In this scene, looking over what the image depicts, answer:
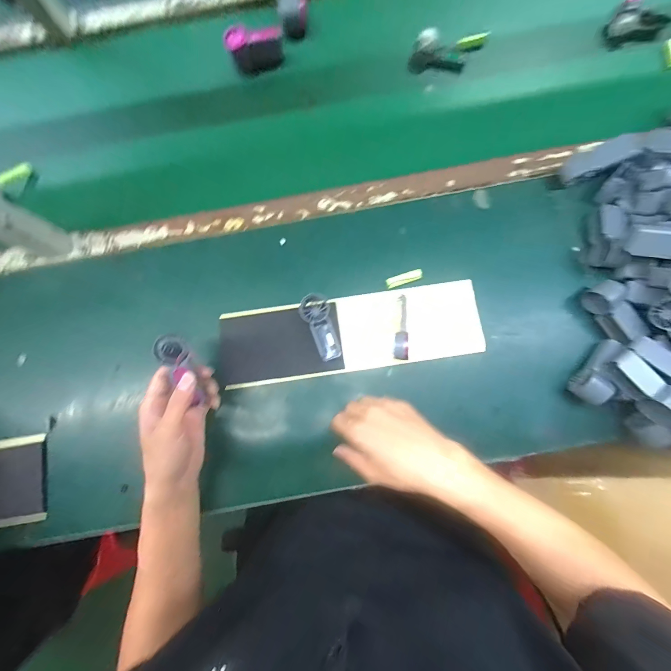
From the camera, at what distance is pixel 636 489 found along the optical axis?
360 mm

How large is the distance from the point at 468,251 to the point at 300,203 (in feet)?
0.885

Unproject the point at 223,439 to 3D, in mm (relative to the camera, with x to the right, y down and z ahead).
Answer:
(-159, 148, 440)

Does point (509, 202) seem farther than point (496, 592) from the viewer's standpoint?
Yes

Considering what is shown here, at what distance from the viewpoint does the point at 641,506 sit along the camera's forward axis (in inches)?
14.00

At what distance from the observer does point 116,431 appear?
51.7cm

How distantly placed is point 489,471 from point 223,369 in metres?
0.365

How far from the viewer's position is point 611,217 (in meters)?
0.451

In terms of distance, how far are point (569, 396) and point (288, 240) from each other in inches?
18.21

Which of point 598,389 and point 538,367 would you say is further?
point 538,367

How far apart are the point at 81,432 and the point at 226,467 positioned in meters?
0.253

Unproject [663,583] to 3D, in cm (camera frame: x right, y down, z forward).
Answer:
(36.2, 27.4, 34.0)

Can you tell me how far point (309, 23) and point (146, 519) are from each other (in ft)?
2.720

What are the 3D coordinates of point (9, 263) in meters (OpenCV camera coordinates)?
(-0.543, -0.120, 0.514)

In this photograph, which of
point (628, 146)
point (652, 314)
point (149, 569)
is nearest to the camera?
point (149, 569)

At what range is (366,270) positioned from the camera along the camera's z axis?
1.559 ft

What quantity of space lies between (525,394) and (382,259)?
0.921 ft

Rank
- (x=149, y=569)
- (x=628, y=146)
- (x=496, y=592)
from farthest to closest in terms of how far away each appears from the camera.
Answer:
(x=628, y=146), (x=149, y=569), (x=496, y=592)

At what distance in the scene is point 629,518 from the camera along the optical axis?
35.9 centimetres

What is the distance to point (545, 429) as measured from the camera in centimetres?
41.7

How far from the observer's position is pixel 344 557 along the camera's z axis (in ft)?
1.028

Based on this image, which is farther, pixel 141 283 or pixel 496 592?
pixel 141 283

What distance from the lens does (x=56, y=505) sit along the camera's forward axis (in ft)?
1.486
